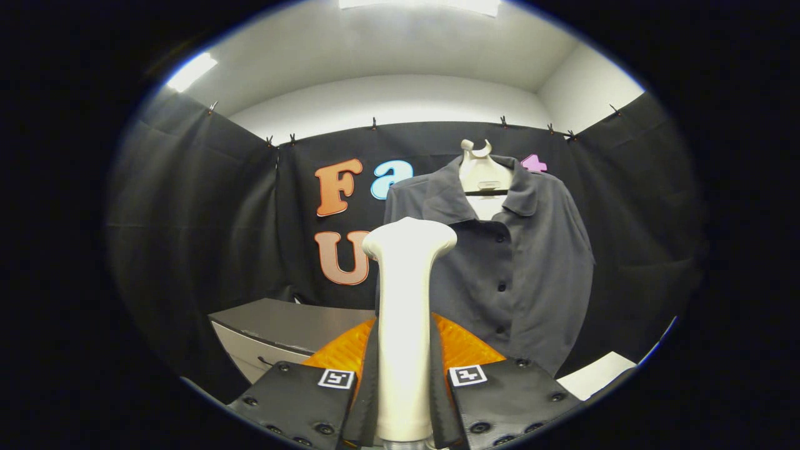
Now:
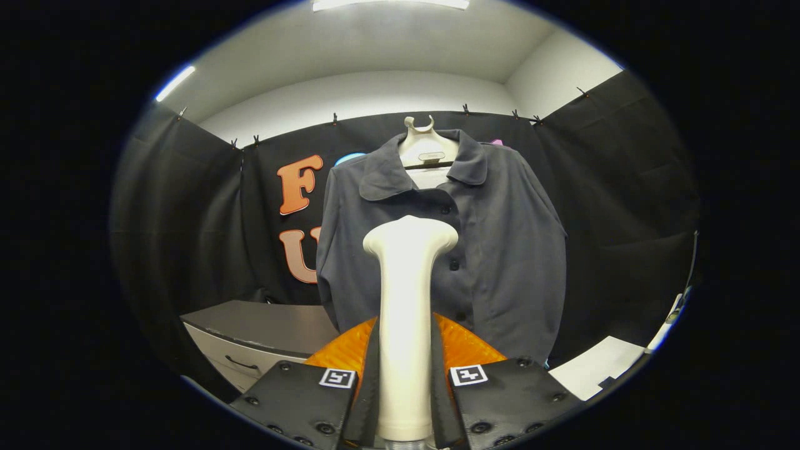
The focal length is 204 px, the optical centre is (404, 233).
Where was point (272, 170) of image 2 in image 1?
[309, 170]
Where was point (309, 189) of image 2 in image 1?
[347, 192]
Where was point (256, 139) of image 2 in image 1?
[292, 137]
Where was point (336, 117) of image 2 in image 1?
[375, 122]
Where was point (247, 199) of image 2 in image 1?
[283, 198]
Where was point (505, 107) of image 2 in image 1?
[540, 120]
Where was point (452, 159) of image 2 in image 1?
[506, 187]
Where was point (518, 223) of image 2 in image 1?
[557, 251]
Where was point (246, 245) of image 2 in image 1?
[279, 243]
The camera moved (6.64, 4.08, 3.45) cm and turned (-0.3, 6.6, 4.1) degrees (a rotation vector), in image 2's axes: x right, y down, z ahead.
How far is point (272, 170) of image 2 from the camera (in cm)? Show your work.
In image 1: (309, 170)
Lens distortion: too large to triangulate
Estimated depth: about 100.7 cm
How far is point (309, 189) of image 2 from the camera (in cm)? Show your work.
In image 1: (347, 192)
Lens distortion: too large to triangulate
Estimated depth: about 100.4 cm
